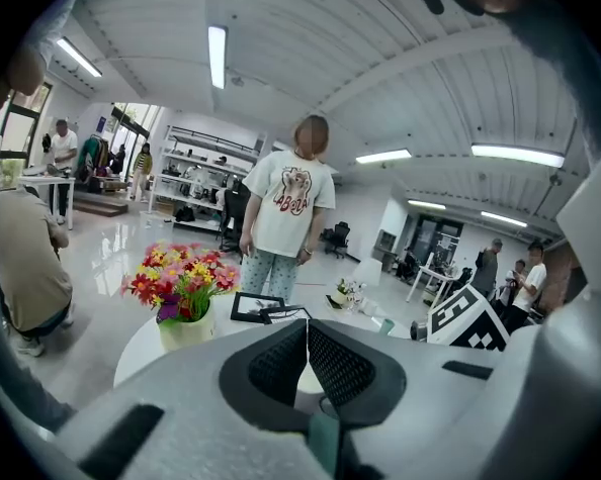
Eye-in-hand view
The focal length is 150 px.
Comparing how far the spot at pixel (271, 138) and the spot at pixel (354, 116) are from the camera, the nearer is the spot at pixel (354, 116).
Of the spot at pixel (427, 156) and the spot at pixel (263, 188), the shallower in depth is the spot at pixel (263, 188).
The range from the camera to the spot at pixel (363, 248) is 4.62 meters.
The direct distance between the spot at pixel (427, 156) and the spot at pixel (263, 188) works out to 3.36 meters.
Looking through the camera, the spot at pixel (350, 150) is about 3.31 meters away.
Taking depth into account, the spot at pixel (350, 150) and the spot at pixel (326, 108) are 1.50 meters apart.
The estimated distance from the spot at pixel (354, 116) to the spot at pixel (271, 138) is 2.07 meters.
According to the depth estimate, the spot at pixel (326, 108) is 2.04 meters from the camera.
